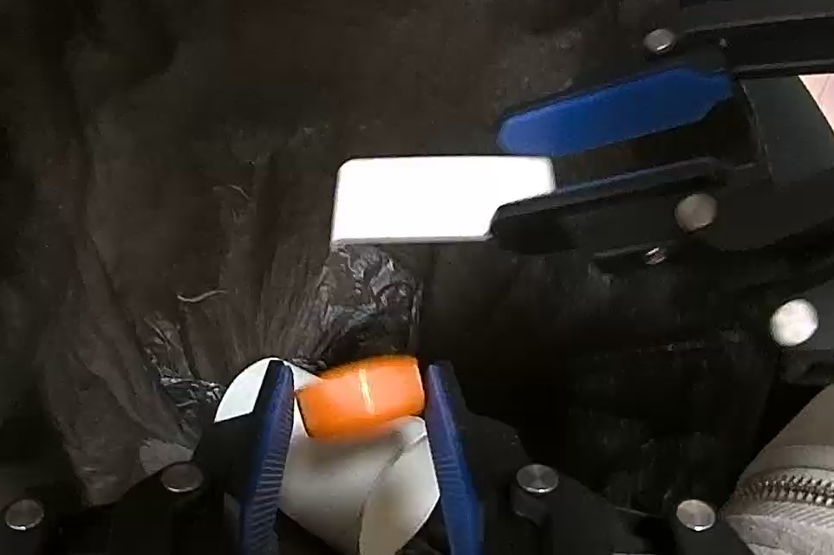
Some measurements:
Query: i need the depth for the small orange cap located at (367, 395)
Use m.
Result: 0.112
